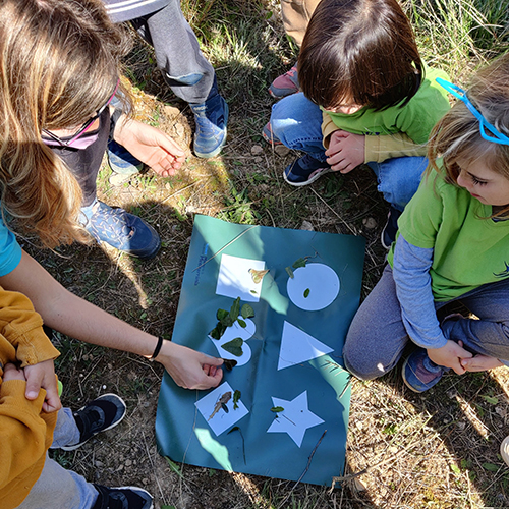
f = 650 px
<question>Tell me the distance from the camera to the white paper triangle. A rough figure will do.</question>
<answer>1.5 m</answer>
<question>Compute the depth of the blue sneaker at pixel [121, 230] in camera coordinates. A rough figure will do.</question>
<answer>1.5 m</answer>
<question>i need the depth for the light blue sleeve at pixel [416, 294]
A rough figure will do.</question>
<answer>1.3 m</answer>
<question>Please estimate how far the light blue sleeve at pixel [416, 294] lies from the black shoe at pixel [98, 417]. A rough figure will do.</question>
<answer>0.7 m</answer>
<question>The surface at [237, 64] nearer to the lens than the surface at [168, 434]?</question>
<answer>No</answer>
<question>camera distance: the surface at [123, 1] less than the surface at [173, 209]?</question>
<answer>Yes</answer>
<question>Less than 3.3 m from the camera: is that where the cut-out paper shape at pixel [294, 417] is?</question>
<answer>Yes</answer>
